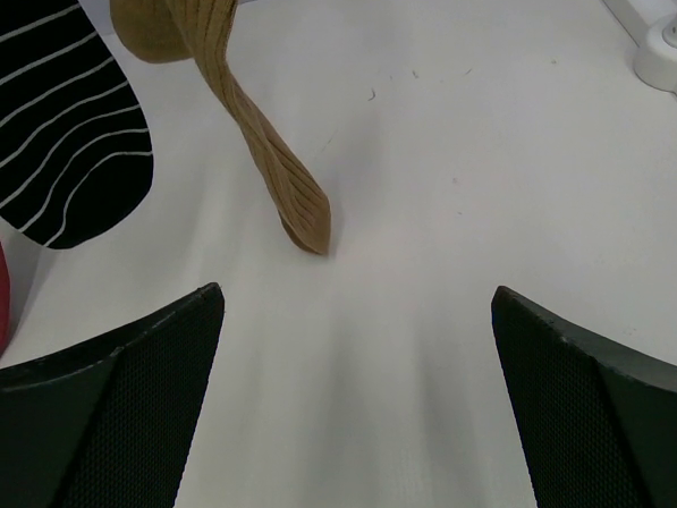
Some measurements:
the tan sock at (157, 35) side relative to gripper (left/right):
Left
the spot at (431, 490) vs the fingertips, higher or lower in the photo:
Lower
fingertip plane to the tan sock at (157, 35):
10.4 cm
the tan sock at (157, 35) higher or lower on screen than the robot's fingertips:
Higher
